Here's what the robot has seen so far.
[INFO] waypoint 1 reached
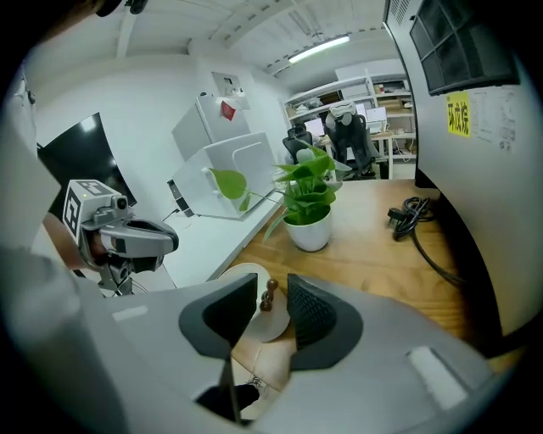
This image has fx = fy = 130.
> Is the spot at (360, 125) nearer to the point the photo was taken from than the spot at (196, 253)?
nope
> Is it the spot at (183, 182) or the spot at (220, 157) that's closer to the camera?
the spot at (220, 157)
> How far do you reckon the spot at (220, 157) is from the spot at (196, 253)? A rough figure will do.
12 in
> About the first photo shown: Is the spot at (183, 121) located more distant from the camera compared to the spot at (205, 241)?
yep
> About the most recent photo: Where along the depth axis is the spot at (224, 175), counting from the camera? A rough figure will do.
8 in
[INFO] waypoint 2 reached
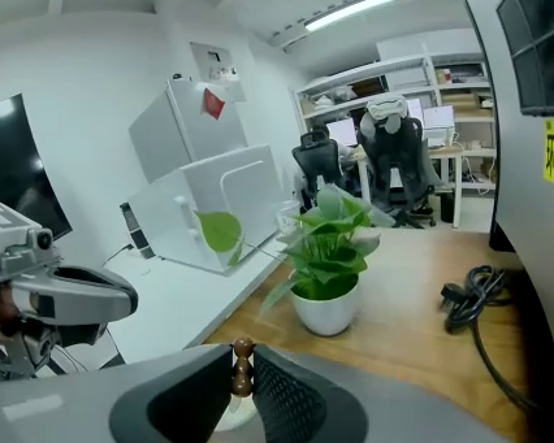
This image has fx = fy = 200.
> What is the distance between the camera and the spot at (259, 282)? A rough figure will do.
16 in
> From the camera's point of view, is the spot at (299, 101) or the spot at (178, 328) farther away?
the spot at (299, 101)
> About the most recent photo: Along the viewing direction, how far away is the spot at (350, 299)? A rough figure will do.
9 in
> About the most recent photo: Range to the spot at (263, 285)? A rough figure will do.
16 in
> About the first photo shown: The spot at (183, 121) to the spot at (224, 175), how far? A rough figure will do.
46 in
